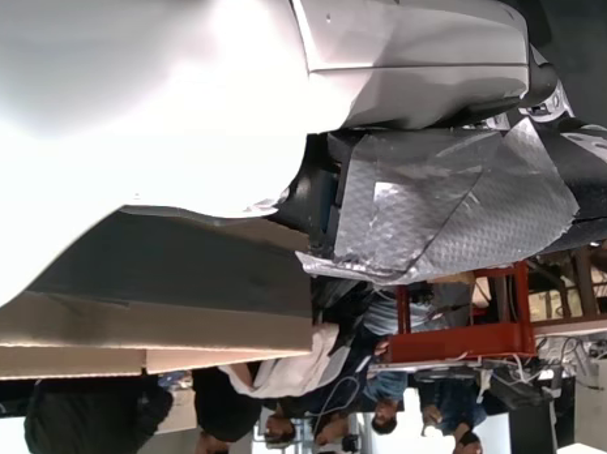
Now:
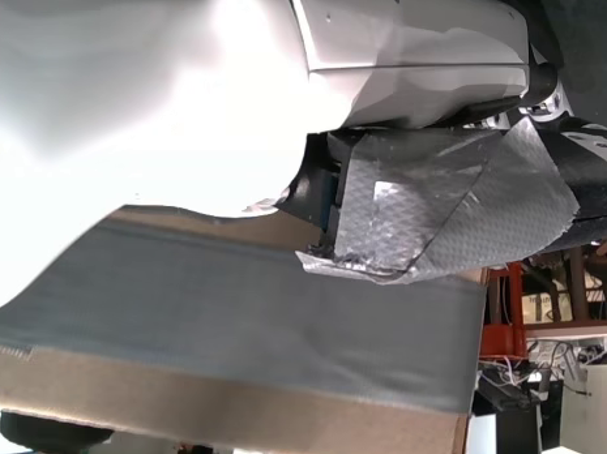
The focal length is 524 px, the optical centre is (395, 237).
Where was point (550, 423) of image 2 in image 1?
[564, 420]
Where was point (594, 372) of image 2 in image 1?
[606, 366]
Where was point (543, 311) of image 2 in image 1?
[553, 307]
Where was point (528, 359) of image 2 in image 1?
[537, 356]
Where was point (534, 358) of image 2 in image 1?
[544, 354]
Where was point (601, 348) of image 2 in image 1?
out of view
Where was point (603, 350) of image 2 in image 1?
out of view
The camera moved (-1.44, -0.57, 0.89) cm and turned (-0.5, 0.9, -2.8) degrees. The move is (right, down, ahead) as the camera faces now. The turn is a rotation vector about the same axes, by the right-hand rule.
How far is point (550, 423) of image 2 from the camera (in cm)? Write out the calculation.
Match in image 1: (564, 420)
Lens distortion: small
Without the rotation = (564, 420) rotated by (0.5, -0.9, 2.8) degrees = (546, 422)
Disparity in x = 546 − 550 = -4 px, too small to triangulate
Depth ≈ 240.3 cm
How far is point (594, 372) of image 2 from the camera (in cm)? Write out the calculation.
Match in image 1: (606, 366)
Lens distortion: small
Without the rotation = (606, 366) rotated by (0.5, -0.9, 2.8) degrees = (590, 370)
Disparity in x = 590 − 594 = -4 px, too small to triangulate
Depth ≈ 196.4 cm
